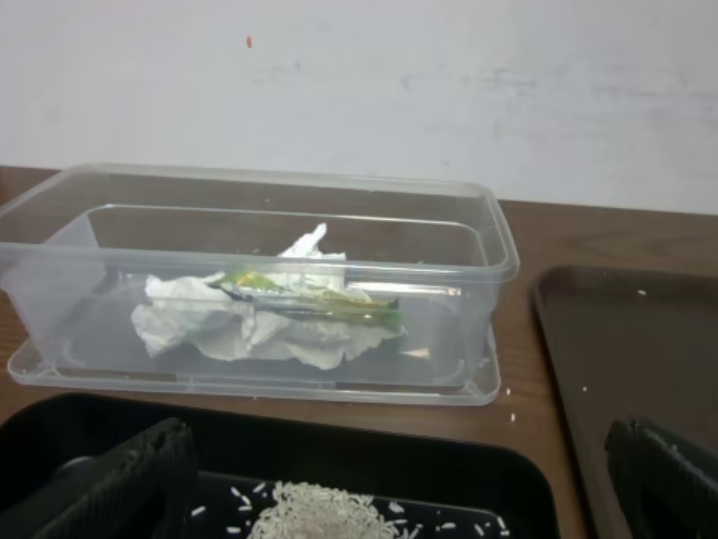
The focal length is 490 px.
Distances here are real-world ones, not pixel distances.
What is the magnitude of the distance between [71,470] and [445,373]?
22.1 centimetres

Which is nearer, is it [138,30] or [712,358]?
[712,358]

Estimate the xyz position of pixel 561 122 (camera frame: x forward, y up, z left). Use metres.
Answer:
(0.547, 0.172, -0.236)

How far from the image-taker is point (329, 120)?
0.581 m

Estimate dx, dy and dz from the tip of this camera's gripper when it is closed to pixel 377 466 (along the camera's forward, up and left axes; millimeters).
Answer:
(157, -68, -3)

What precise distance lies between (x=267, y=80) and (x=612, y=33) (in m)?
0.383

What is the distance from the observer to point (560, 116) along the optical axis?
0.543 meters

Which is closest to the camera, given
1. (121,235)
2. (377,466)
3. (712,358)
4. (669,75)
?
(377,466)

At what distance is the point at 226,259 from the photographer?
271 mm

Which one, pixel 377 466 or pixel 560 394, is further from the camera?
pixel 560 394

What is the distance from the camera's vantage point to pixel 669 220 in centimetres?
55.6

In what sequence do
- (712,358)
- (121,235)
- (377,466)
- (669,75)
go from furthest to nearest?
(669,75) > (121,235) > (712,358) > (377,466)

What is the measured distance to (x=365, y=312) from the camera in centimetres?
29.0

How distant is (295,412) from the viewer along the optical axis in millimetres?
310

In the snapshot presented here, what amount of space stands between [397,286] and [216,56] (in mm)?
419

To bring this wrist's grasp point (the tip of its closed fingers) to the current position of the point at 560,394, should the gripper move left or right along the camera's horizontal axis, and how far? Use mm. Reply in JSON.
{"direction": "right", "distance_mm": 125}

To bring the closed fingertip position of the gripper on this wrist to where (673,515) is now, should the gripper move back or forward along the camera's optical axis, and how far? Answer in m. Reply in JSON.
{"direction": "back", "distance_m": 0.025}

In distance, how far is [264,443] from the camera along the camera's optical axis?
0.858 feet

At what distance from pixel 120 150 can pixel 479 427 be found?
564 mm

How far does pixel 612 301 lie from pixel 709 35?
32.2 centimetres

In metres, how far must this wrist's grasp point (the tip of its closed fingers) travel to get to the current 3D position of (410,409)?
0.226

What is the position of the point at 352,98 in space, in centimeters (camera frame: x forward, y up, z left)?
(56.4, 19.8, 0.7)

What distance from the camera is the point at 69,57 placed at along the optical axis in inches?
23.08

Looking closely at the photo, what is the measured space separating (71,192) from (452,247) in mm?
288

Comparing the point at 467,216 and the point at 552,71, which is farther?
the point at 552,71

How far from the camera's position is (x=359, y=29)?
52.5cm

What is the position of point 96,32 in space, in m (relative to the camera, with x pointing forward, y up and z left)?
(0.566, 0.265, 0.292)
